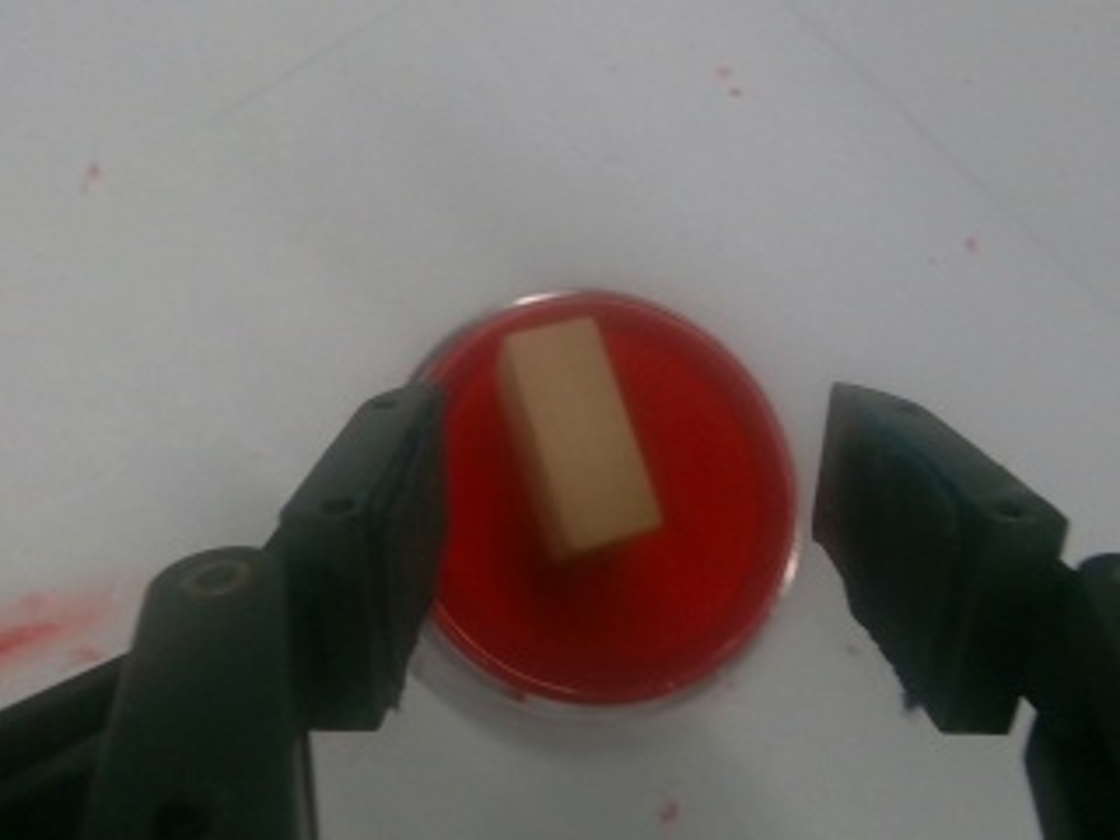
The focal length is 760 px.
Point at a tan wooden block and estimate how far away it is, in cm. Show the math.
Position in the image: (575, 432)
Opposite edges: (538, 328), (610, 543)
Size in the image = sqrt((610 - 538)**2 + (543 - 328)**2) = 227 px
Physical size ~ 3.5 cm
Depth = focal length * physical size / size in the image = 760 * 3.5 / 227 = 11.7 cm
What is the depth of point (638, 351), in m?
0.148
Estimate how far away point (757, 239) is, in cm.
17.7
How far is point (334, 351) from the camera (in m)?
0.150
